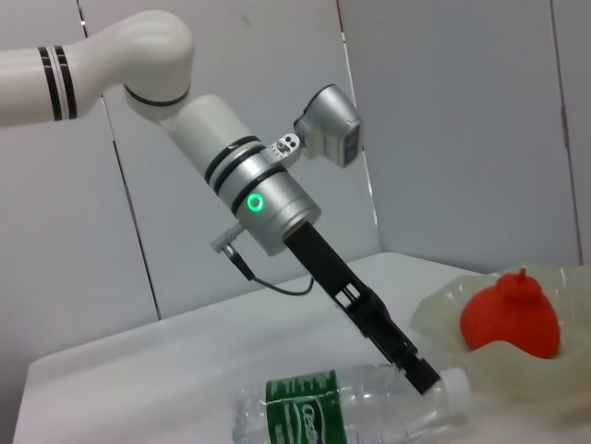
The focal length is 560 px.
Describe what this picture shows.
A white and silver robot arm with a black gripper reaches down to a clear plastic bottle on a white table, with a red object in a pale wavy-edged dish to the right.
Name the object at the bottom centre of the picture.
A clear plastic bottle with a green label
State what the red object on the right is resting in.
The red object is resting in a pale, wavy-edged bowl.
How far is the bottle located at 351,412 away from pixel 161,187? Write numbers in words.
Fifty-four centimetres.
